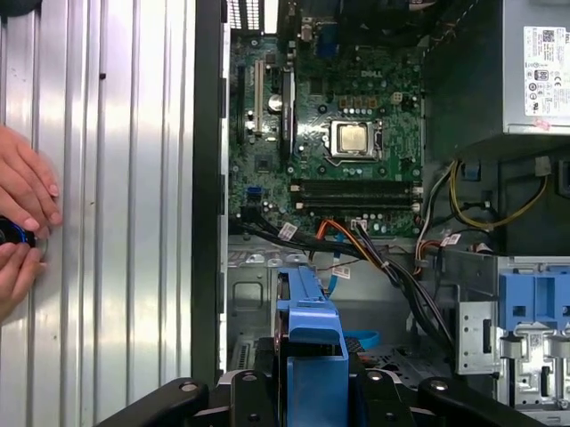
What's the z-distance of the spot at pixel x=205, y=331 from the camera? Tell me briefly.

The distance between the lens and the spot at pixel x=205, y=331 is 26.9 cm.

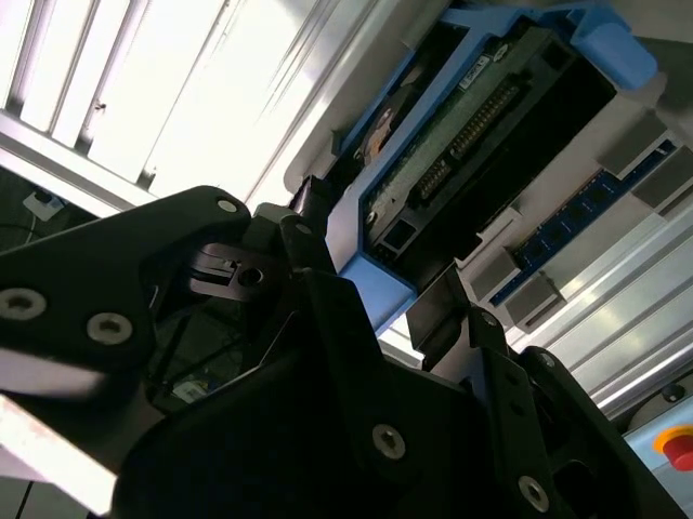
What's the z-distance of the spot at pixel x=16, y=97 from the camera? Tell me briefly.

The distance between the lens and the spot at pixel x=16, y=97 is 24.6 cm.

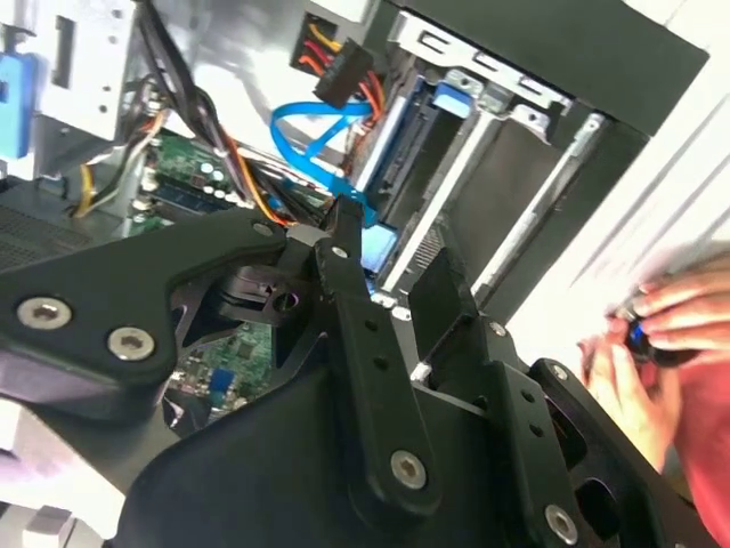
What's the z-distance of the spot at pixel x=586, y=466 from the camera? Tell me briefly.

The distance between the lens and the spot at pixel x=586, y=466 is 10.1 cm.

